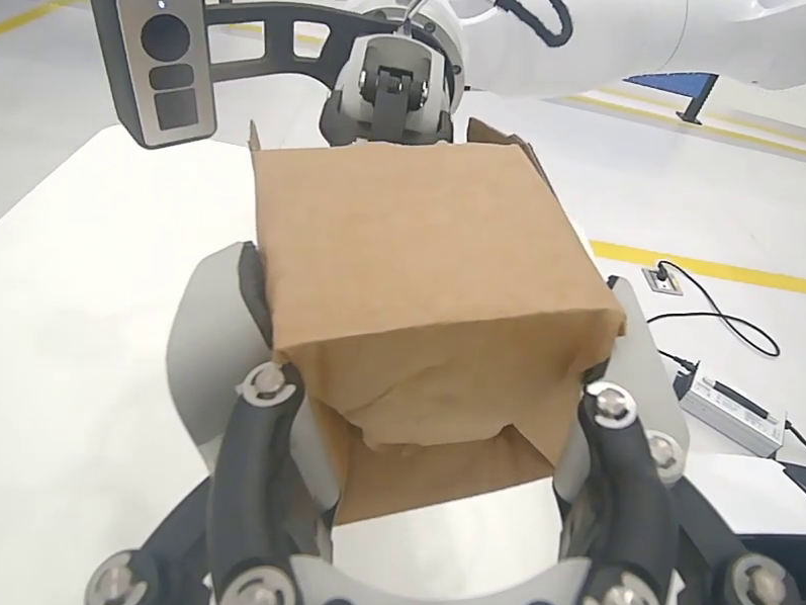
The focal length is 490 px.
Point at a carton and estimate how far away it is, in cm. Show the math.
Position in the image: (423, 246)
Endpoints: (273, 334), (592, 263)
Size in the image = sqrt((592 - 273)^2 + (334 - 263)^2) = 327 px
True size: about 6.7 cm
Depth = focal length * true size / size in the image = 490 * 6.7 / 327 = 10.0 cm
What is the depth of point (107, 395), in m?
0.32
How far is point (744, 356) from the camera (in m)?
1.51
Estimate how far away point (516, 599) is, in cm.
6.2
